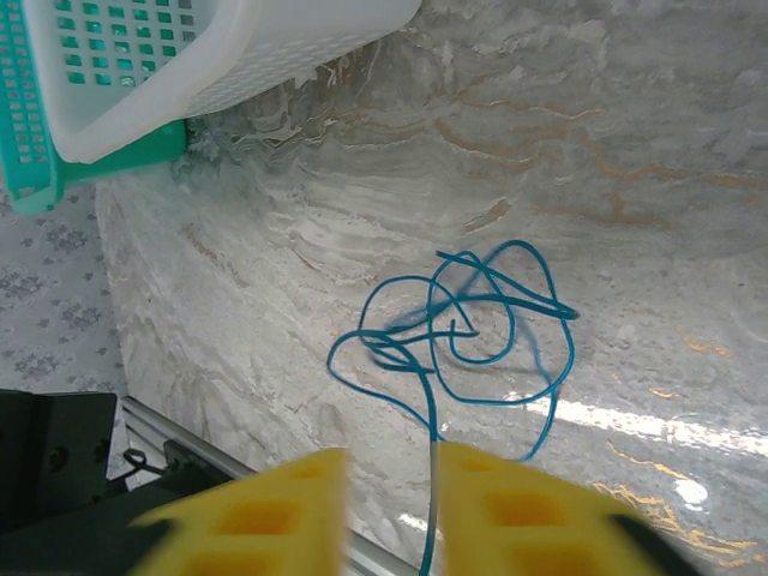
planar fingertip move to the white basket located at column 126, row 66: 16.6cm left and 7.4cm up
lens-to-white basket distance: 29.8cm
